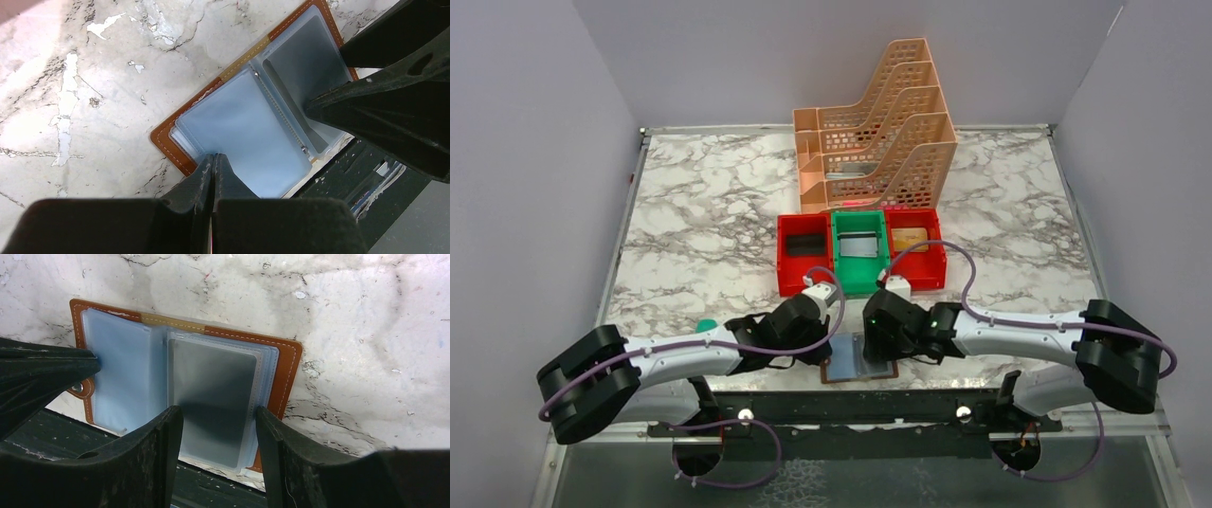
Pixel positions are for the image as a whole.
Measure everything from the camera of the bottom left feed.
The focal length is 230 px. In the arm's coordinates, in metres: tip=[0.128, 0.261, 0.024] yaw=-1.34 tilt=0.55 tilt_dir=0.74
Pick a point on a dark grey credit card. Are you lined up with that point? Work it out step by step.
Dark grey credit card: pixel (215, 384)
Spot straight below the gripper: (221, 406)
Offset right in the image ≈ -0.004 m
Offset up in the image ≈ 0.015 m
Image right, in the arm's axes = (cos(yaw), sin(yaw)) = (cos(-1.34), sin(-1.34)) = (0.229, -0.973)
Image up, in the arm's axes = (-sin(yaw), cos(yaw)) = (0.973, 0.229)
Move = offset right · image right + offset up · image up = -0.004 · (0.229, -0.973) + 0.015 · (0.973, 0.229) = (0.014, 0.007) m
Goal = tip + move = (0.128, 0.261) + (0.014, 0.007) = (0.142, 0.268) m
Length of the move = √(0.014² + 0.007²) = 0.016 m
Lined up (within 0.02 m)? 0.016 < 0.02, so yes
